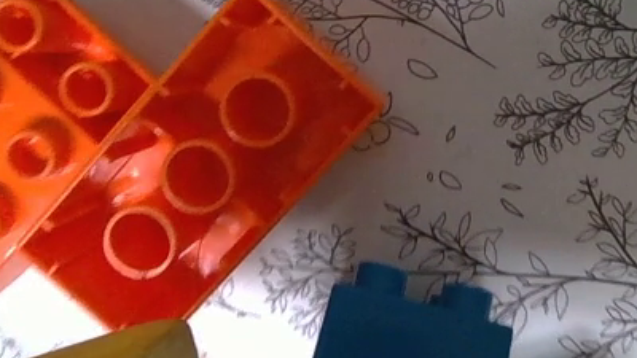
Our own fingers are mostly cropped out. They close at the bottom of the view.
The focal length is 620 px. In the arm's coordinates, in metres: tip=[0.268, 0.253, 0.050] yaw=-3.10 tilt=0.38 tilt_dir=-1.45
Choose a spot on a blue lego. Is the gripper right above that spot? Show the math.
Blue lego: at (408, 357)
Spot straight below the gripper: (421, 320)
Gap right in the image ≈ -0.002 m
Gap up in the image ≈ -0.006 m
Image right, in the arm's axes = (cos(yaw), sin(yaw)) = (cos(-3.10), sin(-3.10)) = (-0.999, -0.042)
Image up, in the arm's axes = (-sin(yaw), cos(yaw)) = (0.042, -0.999)
Move = gap right × image right + gap up × image up = -0.002 × (-0.999, -0.042) + (-0.006) × (0.042, -0.999) = (0.002, 0.006) m
Goal = tip + move = (0.268, 0.253) + (0.002, 0.006) = (0.270, 0.259) m
Distance to move = √(0.002² + 0.006²) = 0.006 m
Lined up (within 0.02 m)? 0.006 < 0.02, so yes
